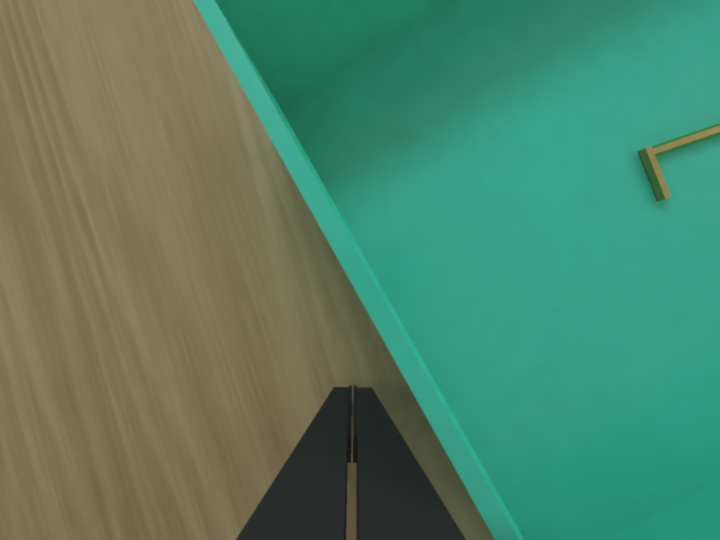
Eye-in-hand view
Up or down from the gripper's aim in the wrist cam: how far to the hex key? Approximately 8.4 cm up.
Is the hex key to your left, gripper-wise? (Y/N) N.
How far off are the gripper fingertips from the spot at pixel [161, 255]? That's about 9.4 cm.
